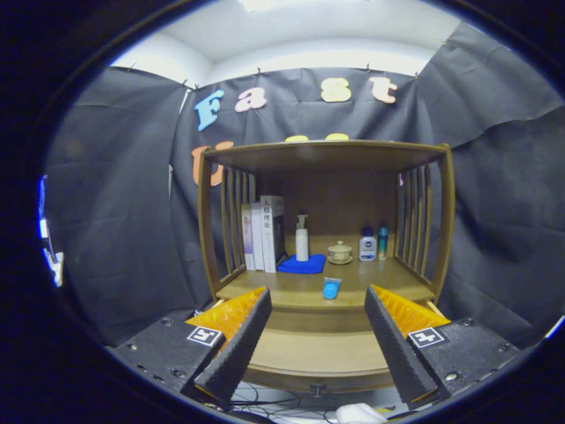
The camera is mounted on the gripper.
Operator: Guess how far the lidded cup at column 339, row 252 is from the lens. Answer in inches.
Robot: 23.4 in
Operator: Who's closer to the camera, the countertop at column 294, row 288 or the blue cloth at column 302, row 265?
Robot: the countertop
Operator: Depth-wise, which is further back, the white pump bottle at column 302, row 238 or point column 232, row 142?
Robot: point column 232, row 142
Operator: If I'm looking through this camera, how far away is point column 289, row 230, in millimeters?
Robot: 709 mm
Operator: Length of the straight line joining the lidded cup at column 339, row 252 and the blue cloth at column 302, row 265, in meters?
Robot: 0.136 m
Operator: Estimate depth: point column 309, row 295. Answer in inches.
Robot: 16.0 in
